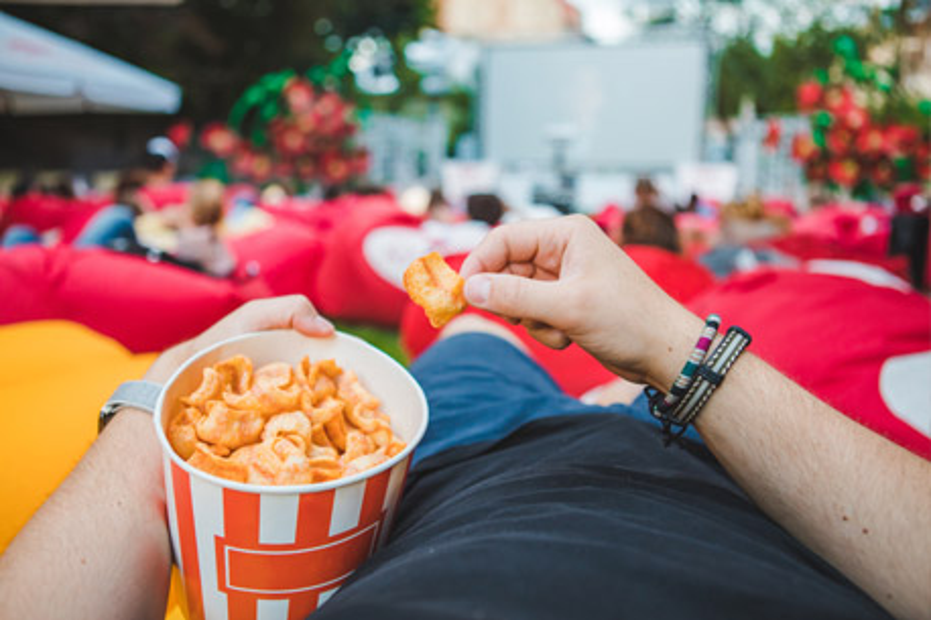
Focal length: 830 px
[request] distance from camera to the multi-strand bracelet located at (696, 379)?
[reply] ~479 mm.
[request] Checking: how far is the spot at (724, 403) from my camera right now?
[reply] ~484 mm.
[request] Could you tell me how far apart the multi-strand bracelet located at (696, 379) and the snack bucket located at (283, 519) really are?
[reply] ~242 mm.
